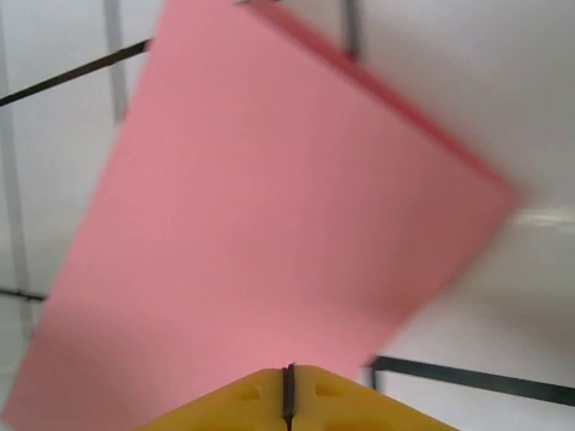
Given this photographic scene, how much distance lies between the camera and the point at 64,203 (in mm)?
209

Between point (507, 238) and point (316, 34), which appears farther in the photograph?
point (316, 34)

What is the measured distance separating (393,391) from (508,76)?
8.0 centimetres

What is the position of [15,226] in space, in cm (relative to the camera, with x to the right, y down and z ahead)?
(-14.1, 0.6, 24.1)

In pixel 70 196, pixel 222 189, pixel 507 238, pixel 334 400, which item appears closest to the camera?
pixel 334 400

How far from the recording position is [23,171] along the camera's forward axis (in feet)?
0.754

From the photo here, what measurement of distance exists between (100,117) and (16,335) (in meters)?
0.144

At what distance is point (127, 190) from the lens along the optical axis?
169 mm

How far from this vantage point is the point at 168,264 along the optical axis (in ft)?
0.539

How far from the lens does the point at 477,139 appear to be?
4.08 inches

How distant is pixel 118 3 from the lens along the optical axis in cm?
17.4

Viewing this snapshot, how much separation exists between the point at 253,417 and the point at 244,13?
0.106 m

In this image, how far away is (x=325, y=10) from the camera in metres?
0.123

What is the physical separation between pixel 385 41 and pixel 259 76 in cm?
3.6

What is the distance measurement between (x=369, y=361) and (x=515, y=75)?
77 mm

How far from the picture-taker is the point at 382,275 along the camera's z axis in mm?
121

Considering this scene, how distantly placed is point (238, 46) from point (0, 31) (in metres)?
0.166

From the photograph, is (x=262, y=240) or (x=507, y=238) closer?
(x=507, y=238)

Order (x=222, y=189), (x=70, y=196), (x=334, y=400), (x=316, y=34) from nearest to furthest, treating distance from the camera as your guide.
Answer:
(x=334, y=400)
(x=316, y=34)
(x=222, y=189)
(x=70, y=196)

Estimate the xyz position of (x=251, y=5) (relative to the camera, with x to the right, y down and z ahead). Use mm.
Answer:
(-10, -61, 137)

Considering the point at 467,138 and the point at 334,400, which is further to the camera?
the point at 467,138

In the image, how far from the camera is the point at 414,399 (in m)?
0.118

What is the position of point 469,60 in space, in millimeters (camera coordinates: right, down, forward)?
(39, -33, 103)
